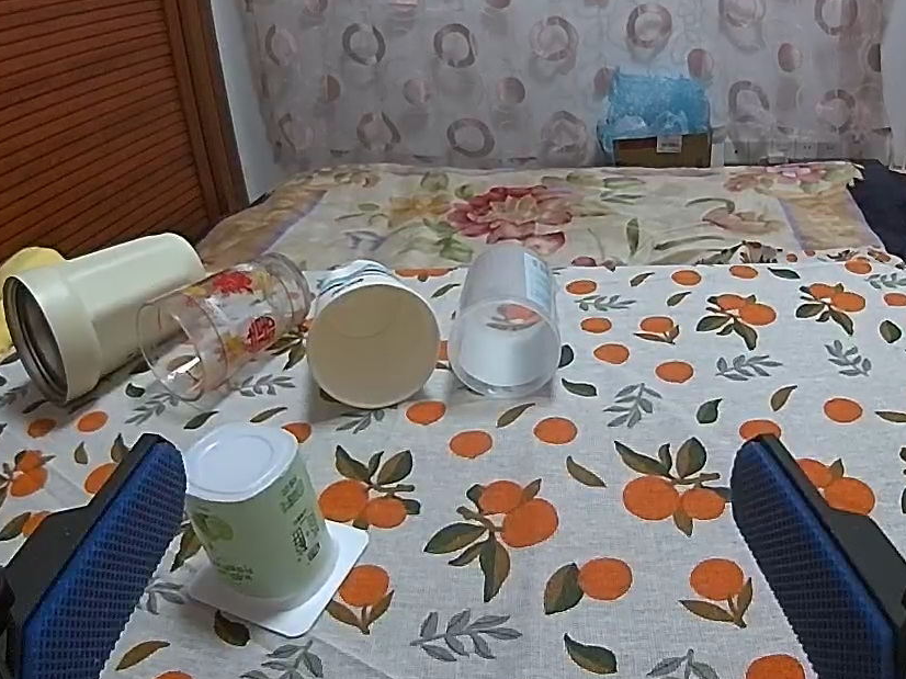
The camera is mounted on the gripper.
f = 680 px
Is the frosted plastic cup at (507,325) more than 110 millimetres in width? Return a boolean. false
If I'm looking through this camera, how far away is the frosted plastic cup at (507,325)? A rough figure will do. 340 millimetres
